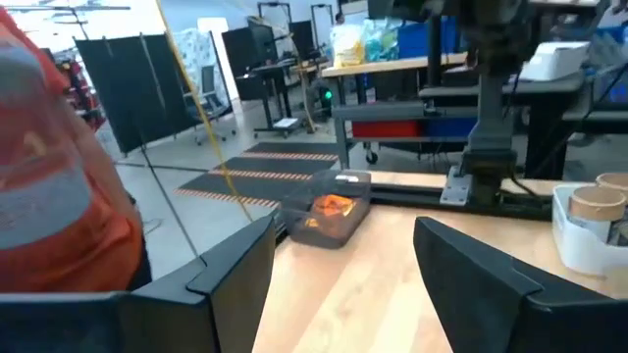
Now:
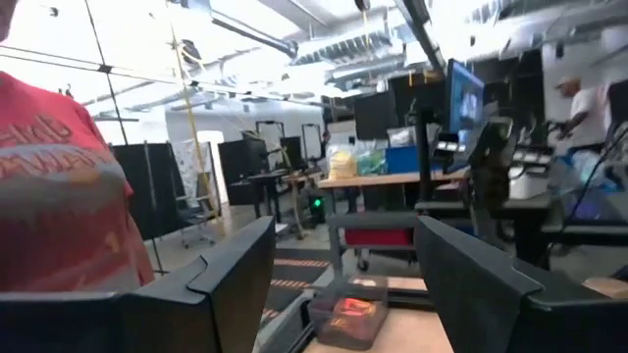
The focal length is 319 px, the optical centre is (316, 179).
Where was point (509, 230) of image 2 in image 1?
[525, 119]
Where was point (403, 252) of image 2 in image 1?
[413, 144]
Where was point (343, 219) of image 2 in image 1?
[350, 111]
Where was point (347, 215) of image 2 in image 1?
[356, 106]
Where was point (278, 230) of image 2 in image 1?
[287, 125]
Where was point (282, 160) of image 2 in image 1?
[289, 48]
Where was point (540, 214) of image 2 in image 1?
[564, 98]
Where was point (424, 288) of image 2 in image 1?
[413, 184]
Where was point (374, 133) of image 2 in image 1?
[386, 11]
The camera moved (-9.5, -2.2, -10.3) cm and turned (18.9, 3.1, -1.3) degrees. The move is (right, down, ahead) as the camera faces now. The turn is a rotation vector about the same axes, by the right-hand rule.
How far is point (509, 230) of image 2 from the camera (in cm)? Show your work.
Same point in image 1: (525, 119)
Lens distortion: small
Without the rotation = (525, 119) rotated by (-18.9, -3.1, 1.3) degrees = (500, 230)
Shift in x = 500 - 509 = -9 px, too small to triangulate
Depth ≈ 111.2 cm
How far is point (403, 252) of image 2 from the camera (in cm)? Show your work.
Same point in image 1: (413, 144)
Lens distortion: small
Without the rotation = (413, 144) rotated by (-18.9, -3.1, 1.3) degrees = (396, 252)
Shift in x = 396 - 403 = -7 px, too small to triangulate
Depth ≈ 315.6 cm
